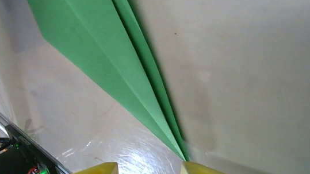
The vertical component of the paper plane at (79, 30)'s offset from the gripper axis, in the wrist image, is 46 millimeters up.
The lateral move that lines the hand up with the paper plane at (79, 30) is 41 millimeters left.
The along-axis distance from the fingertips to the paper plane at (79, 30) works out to 63 millimeters.
